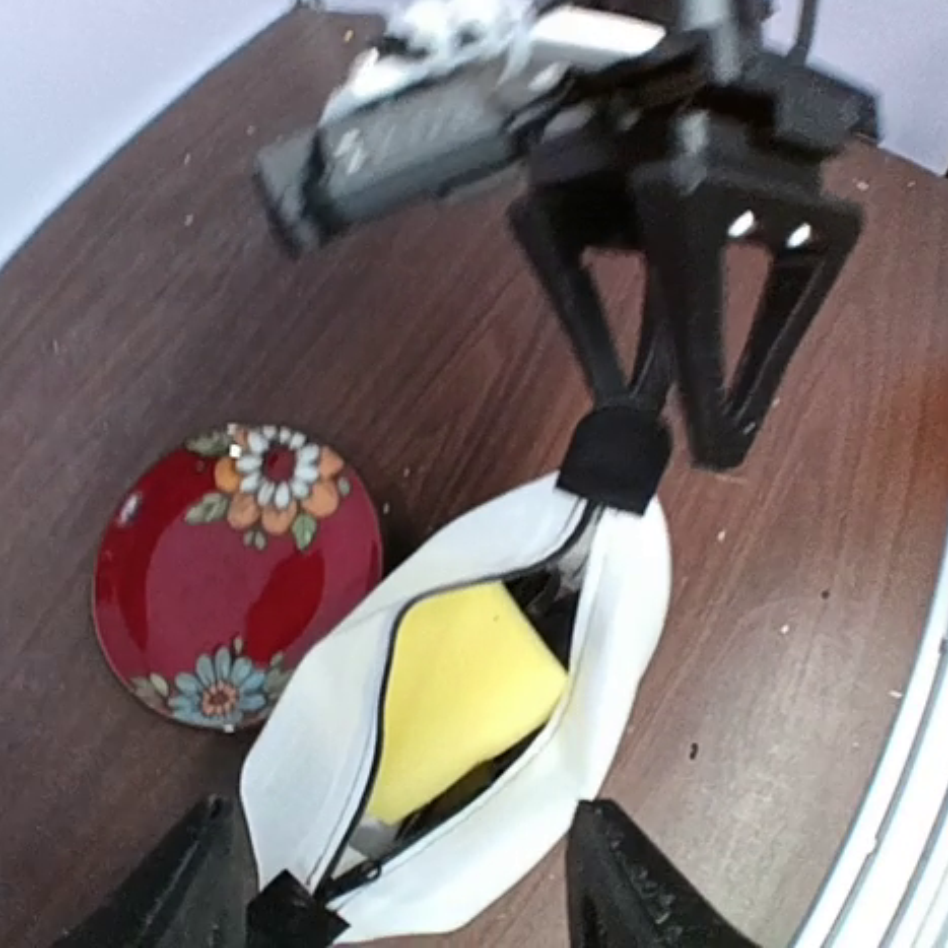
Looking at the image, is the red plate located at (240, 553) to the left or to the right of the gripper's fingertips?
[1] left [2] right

1

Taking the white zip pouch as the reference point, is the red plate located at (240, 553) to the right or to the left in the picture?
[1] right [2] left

2

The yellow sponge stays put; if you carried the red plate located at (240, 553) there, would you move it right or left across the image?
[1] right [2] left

1

